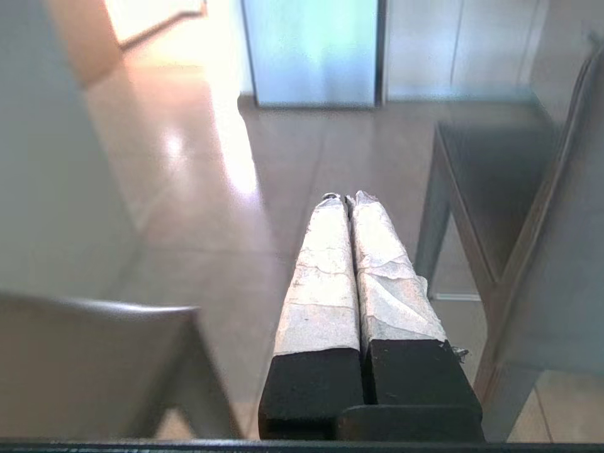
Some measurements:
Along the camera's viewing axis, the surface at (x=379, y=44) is 2.0 meters out.
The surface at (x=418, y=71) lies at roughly 2.1 meters from the camera.
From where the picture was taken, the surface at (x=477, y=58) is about 2.0 meters away.
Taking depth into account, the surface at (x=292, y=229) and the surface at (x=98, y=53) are 2.2 meters apart.
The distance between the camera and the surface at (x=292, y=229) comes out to 1.4 meters.
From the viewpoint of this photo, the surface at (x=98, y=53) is 2.7 meters away.
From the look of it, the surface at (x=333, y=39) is 1.9 meters from the camera.
